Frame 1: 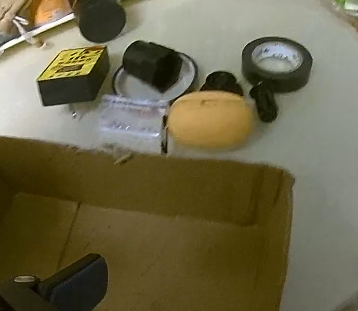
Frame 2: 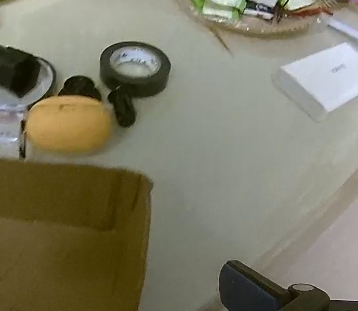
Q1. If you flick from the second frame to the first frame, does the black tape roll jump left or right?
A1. Right.

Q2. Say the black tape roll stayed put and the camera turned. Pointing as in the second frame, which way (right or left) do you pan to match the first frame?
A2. Left.

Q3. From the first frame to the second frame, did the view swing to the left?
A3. No.

